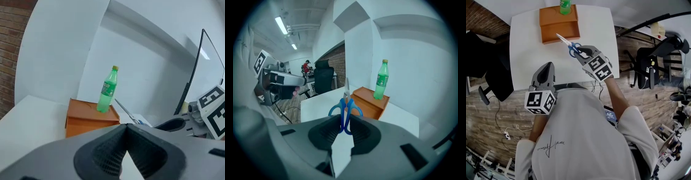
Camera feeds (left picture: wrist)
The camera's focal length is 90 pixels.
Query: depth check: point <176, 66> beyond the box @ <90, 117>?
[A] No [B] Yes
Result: B
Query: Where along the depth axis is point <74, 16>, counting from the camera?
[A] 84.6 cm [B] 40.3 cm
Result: B
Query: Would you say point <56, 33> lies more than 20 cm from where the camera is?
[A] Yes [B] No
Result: A
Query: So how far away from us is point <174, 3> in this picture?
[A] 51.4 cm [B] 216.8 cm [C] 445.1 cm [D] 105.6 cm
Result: A
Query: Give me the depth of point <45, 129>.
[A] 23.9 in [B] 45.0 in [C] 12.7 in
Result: C
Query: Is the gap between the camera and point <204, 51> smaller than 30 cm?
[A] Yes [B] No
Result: B
